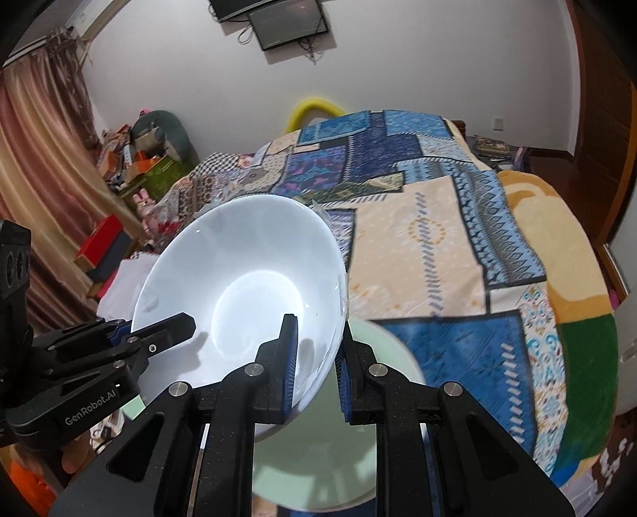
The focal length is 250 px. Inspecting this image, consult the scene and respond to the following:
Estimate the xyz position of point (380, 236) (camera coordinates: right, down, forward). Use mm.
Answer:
(92, -37, 320)

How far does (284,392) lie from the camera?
0.223 ft

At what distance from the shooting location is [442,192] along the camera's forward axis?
1.072 feet

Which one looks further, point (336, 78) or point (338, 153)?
point (336, 78)

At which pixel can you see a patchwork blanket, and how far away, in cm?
(458,247), 27.3 cm

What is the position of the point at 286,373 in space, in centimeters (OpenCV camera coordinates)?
(-0.8, 3.6, 7.5)

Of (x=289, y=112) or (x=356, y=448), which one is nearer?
(x=356, y=448)

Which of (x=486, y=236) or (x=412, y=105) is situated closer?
(x=486, y=236)

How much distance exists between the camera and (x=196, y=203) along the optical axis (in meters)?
0.92

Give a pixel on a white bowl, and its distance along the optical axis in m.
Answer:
[243,286], 0.159 m

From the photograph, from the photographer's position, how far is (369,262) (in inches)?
11.68

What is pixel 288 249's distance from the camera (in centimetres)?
14.1

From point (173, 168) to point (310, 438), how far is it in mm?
1706

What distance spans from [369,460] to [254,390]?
0.15 metres

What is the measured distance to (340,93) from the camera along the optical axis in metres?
1.18

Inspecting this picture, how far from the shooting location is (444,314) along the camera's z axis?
8.49 inches

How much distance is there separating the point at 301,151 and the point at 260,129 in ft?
3.00

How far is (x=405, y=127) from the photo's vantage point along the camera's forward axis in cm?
57.1

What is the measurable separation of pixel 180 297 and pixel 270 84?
4.901 feet
